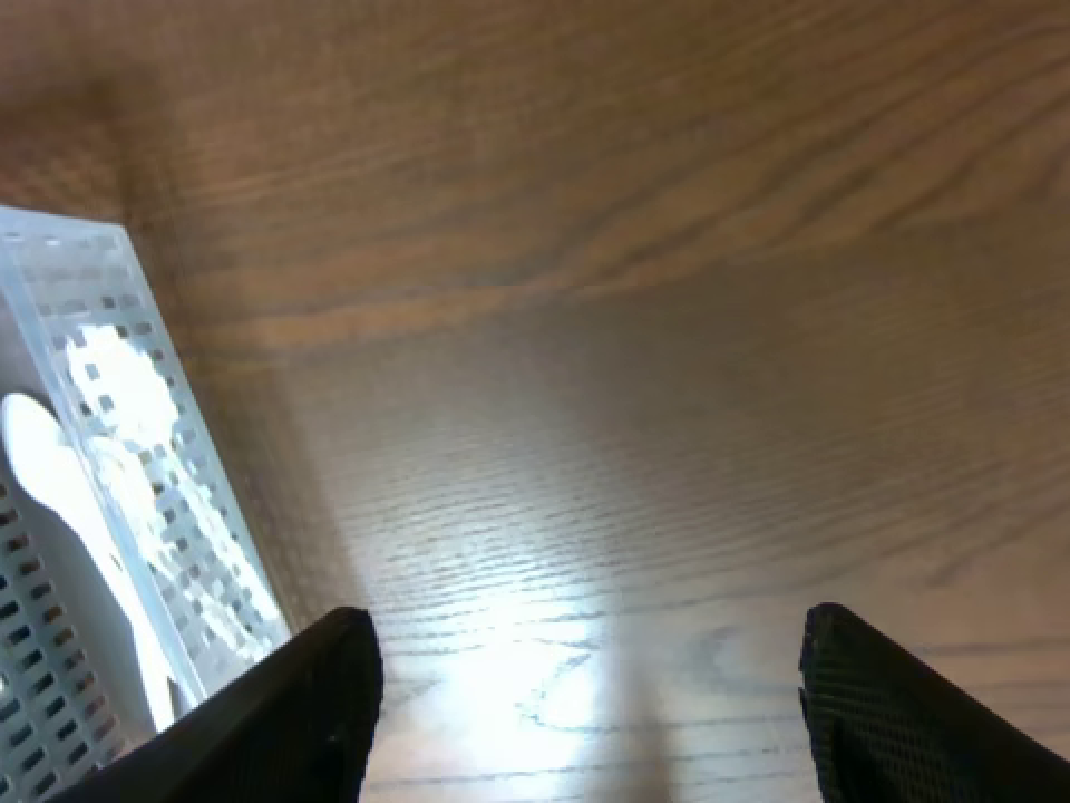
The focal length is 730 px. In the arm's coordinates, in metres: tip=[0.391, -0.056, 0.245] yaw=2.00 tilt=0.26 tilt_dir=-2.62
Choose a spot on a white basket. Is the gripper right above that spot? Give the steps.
White basket: at (12, 297)
Going straight down, the gripper lands at: (592, 380)
Error right in the picture ≈ -0.209 m
Error up in the picture ≈ 0.041 m
Picture right, in the arm's axes = (cos(yaw), sin(yaw)) = (cos(2.00), sin(2.00)) = (-0.416, 0.909)
Picture up, in the arm's axes = (-sin(yaw), cos(yaw)) = (-0.909, -0.416)
Move = error right × picture right + error up × picture up = -0.209 × (-0.416, 0.909) + 0.041 × (-0.909, -0.416) = (0.050, -0.207) m
Target = tip + move = (0.391, -0.056) + (0.050, -0.207) = (0.441, -0.263) m
Distance to move = √(0.050² + (-0.207)²) = 0.213 m
Lined up (within 0.02 m)? 0.213 ≥ 0.02, so no
